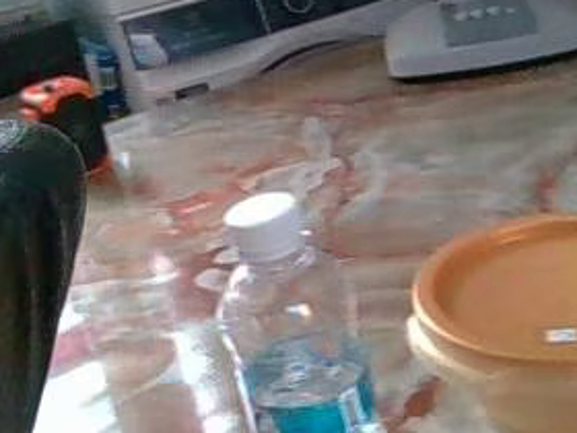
1. Quick one: how much further out is the point at x=91, y=359 than the bottle @ x=301, y=368? Tell me briefly.
Approximately 195 mm.
2. what is distance of the point at x=365, y=174 to the camera
Tell me briefly.
Close to 733 mm.
3. How far into the scene is the point at x=155, y=351, counting from the camera? Answer in a sentence.
The camera is 534 mm from the point at x=155, y=351.
